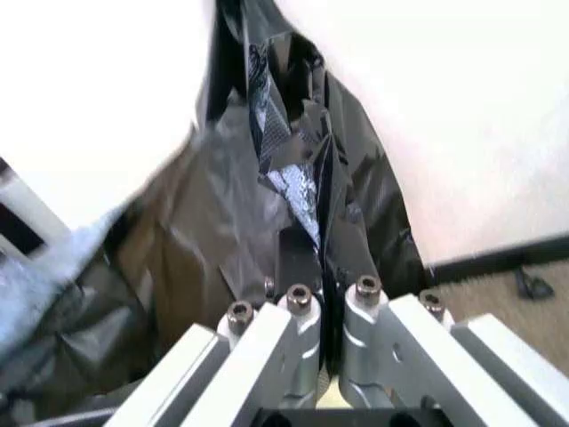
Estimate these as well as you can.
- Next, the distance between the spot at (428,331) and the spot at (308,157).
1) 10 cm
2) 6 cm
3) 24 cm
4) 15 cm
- 2) 6 cm
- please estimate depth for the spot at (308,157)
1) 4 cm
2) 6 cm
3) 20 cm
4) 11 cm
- 4) 11 cm
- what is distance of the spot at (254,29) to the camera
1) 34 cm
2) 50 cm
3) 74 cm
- 1) 34 cm
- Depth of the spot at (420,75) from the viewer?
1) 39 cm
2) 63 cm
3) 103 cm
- 1) 39 cm
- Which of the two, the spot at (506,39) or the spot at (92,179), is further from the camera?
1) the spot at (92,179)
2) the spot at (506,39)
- 1) the spot at (92,179)
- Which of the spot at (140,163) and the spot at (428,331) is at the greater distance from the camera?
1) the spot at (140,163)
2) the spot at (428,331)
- 1) the spot at (140,163)
